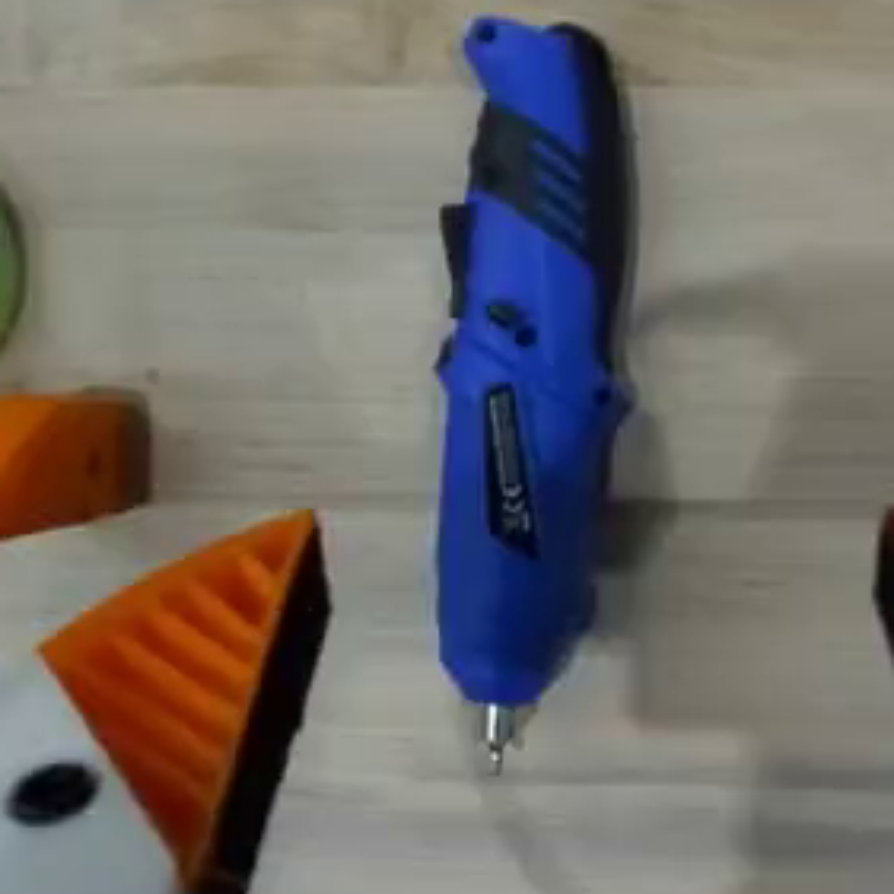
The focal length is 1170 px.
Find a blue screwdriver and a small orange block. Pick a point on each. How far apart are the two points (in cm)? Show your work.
Blue screwdriver: pixel (542, 227), depth ≈ 33.6 cm
Small orange block: pixel (39, 466), depth ≈ 32.9 cm
Offset across the image ≈ 15.8 cm
Depth offset = 33.6 - 32.9 = 0.7 cm
Distance = √(offset across the image² + depth offset²) = √(15.8² + 0.7²) = 15.8 cm
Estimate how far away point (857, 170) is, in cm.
36.6
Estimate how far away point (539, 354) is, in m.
0.336
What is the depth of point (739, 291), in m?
0.371
